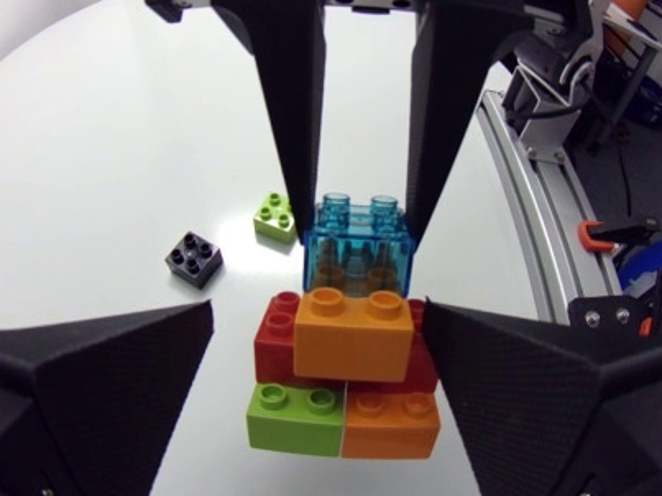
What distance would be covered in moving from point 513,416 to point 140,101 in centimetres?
47.0

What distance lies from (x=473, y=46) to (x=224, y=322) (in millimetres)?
236

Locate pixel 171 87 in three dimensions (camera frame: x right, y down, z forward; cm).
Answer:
(-19.8, -19.6, 40.2)

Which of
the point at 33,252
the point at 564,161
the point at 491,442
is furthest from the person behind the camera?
the point at 564,161

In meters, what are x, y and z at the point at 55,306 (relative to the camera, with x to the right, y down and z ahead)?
(-0.226, 0.054, 0.245)

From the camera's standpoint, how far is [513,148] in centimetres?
33.6

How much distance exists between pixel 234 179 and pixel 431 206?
0.260 metres

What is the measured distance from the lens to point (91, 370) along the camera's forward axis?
54 millimetres

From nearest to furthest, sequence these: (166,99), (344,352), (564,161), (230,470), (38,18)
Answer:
(344,352) < (230,470) < (564,161) < (166,99) < (38,18)

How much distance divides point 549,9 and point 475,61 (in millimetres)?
50

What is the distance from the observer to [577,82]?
0.261 metres

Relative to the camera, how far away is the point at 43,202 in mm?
296

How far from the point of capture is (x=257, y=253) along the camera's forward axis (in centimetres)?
29.3

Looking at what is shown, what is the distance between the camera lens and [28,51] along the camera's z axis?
462 mm

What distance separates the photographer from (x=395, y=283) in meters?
0.112

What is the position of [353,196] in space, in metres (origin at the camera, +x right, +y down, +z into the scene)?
(0.021, -0.046, 0.332)

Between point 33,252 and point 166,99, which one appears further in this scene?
point 166,99

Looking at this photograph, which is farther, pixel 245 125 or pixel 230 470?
pixel 245 125

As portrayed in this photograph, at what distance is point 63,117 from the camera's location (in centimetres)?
36.4

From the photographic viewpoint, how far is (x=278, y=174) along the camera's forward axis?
1.114 feet

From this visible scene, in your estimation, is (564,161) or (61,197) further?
(564,161)

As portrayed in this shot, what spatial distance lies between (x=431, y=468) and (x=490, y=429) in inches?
7.16

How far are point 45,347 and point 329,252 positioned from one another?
8.0 centimetres
